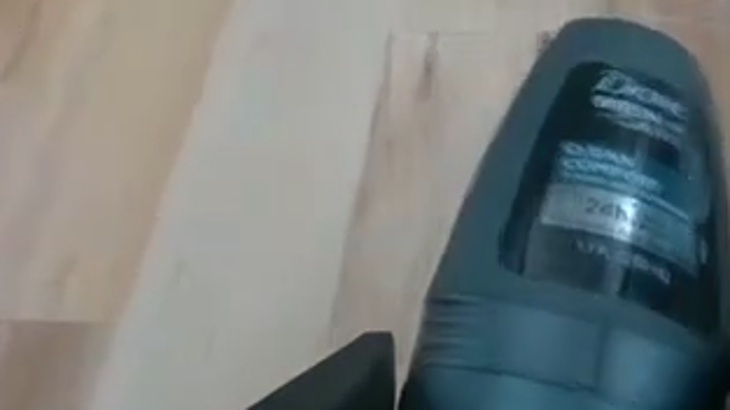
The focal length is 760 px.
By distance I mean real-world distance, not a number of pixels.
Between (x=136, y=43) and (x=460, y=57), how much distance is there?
0.275 feet

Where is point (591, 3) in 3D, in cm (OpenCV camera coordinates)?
(5.5, -4.9, 17.8)

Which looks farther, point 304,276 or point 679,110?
point 304,276

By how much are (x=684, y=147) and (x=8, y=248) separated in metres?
0.14

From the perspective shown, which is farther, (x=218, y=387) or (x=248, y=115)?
(x=248, y=115)

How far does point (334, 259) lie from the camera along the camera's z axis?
6.17 inches

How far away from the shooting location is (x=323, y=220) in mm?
162

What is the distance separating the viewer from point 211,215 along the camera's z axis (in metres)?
0.17

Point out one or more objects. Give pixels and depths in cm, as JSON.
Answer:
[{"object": "dark roll-on deodorant", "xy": [586, 250], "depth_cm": 10.1}]

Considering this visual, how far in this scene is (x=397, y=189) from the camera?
0.532ft

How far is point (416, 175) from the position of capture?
163 millimetres

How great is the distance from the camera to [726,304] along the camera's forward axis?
106 millimetres

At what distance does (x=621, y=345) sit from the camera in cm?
9.3

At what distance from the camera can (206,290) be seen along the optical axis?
160mm

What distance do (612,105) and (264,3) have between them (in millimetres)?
113

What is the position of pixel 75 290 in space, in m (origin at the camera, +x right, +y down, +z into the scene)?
(-0.058, 0.018, 0.167)

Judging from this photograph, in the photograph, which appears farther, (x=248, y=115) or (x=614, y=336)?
(x=248, y=115)
